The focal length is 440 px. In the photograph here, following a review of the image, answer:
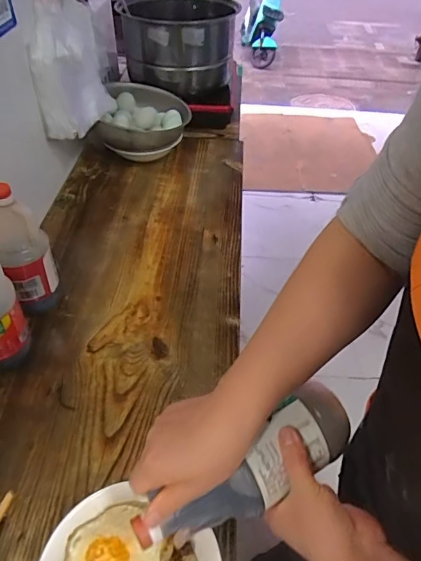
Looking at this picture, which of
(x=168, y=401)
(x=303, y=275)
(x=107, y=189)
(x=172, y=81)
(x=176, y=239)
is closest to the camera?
(x=303, y=275)

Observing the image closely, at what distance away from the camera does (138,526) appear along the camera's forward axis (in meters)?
0.37

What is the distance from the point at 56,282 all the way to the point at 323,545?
1.653ft

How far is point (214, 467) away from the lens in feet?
1.14

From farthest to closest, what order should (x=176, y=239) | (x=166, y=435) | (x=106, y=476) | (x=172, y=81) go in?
(x=172, y=81)
(x=176, y=239)
(x=106, y=476)
(x=166, y=435)

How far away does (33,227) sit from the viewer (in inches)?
23.96

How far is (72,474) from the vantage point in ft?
1.70

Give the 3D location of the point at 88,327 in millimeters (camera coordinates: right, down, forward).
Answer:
(-187, 71, 677)

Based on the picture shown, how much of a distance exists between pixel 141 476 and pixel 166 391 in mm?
243

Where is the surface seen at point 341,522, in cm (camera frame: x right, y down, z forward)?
(10.1, 18.7, 34.6)

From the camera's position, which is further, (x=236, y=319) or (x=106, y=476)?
(x=236, y=319)

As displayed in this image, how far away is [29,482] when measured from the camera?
0.51m

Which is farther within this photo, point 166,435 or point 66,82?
point 66,82

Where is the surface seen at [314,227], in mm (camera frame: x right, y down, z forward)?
(456, -236, 1947)

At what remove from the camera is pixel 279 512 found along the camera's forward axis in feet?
1.28

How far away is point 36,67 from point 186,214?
0.37m

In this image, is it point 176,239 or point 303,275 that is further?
point 176,239

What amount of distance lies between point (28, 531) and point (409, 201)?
19.06 inches

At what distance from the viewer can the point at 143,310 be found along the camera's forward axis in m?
0.69

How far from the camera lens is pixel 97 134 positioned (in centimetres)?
92.4

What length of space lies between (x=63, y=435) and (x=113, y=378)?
9.5 cm

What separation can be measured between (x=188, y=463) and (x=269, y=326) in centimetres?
12.5

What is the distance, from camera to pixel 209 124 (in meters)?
1.11
